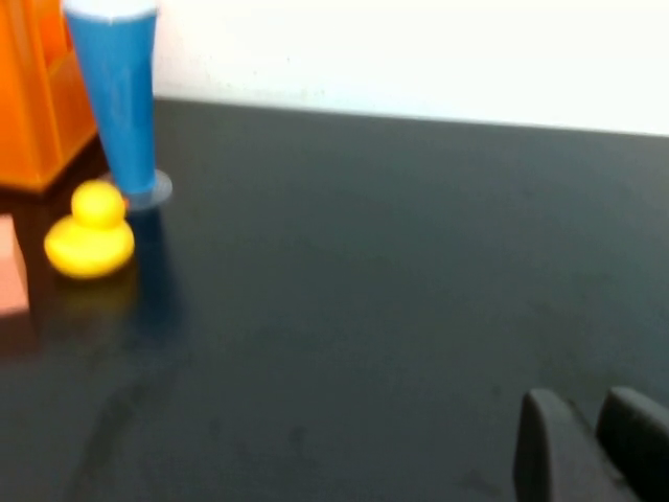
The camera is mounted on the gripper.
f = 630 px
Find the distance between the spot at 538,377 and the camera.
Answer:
359 millimetres
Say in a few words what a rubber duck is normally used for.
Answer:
Playing with in the bath
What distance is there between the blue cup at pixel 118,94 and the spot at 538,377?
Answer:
302 millimetres
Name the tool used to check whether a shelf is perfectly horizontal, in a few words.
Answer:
A spirit level
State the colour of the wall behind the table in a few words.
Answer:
White
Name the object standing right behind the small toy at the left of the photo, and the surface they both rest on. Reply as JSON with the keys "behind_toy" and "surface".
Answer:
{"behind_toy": "tall blue cup", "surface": "dark tabletop"}
